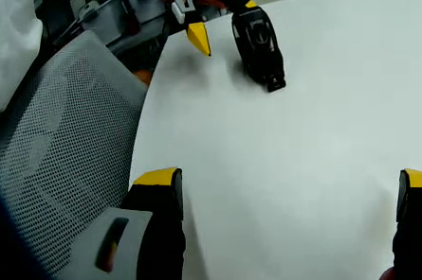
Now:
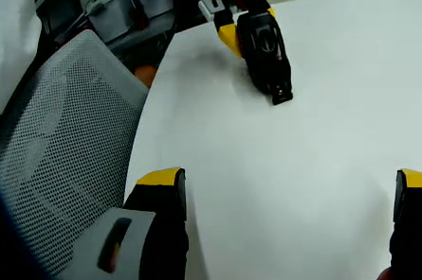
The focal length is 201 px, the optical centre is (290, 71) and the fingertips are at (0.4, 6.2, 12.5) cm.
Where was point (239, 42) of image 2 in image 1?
[235, 35]
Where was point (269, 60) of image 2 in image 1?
[263, 51]
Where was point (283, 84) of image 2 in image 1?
[276, 73]
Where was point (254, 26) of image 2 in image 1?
[248, 21]
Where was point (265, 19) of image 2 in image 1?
[258, 14]
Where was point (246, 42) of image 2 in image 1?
[241, 35]
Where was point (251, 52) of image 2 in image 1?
[246, 44]
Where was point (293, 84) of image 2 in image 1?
[286, 73]
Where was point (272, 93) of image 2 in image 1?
[267, 81]
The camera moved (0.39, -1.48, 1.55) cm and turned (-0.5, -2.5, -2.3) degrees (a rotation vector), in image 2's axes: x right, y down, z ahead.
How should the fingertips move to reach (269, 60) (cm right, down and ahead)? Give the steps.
In image 1: (263, 51)
Lens distortion: small
Without the rotation = (263, 51) rotated by (0.5, 2.5, 2.3) degrees = (273, 48)
Parallax in y = 48 - 60 = -12 px
Pixels from centre = 48 - 71 = -23 px
Depth = (focal length × move down - pixels from centre × move ahead) / parallax = (201 × (-1.48) - (-23) × 1.55) / (-12) = (-297.48 - (-35.65)) / (-12) = -261.83 / (-12) = 21.8 cm
Right of the camera = (x - centre x) × depth / focal length = (269 - 290) × 21.8 / 201 = -2.3 cm
Down from the camera = (y - centre y) × depth / focal length = (60 - 71) × 21.8 / 201 = -1.2 cm
Offset = (right, down, depth) - fingertips = (-2.3, -1.2, 21.8) - (0.4, 6.2, 12.5) = (-2.7, -7.4, 9.3) cm
Would closing now pinch that exact spot? no
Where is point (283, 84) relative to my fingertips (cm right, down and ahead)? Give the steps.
In image 1: (276, 73)
Lens distortion: too large to triangulate
Depth ≈ 22.9 cm
Right of the camera = (x - centre x) × depth / focal length = (283 - 290) × 22.9 / 201 = -0.8 cm
Down from the camera = (y - centre y) × depth / focal length = (84 - 71) × 22.9 / 201 = 1.5 cm
Offset = (right, down, depth) - fingertips = (-0.8, 1.5, 22.9) - (0.4, 6.2, 12.5) = (-1.2, -4.7, 10.4) cm
Would closing now pinch that exact spot? no
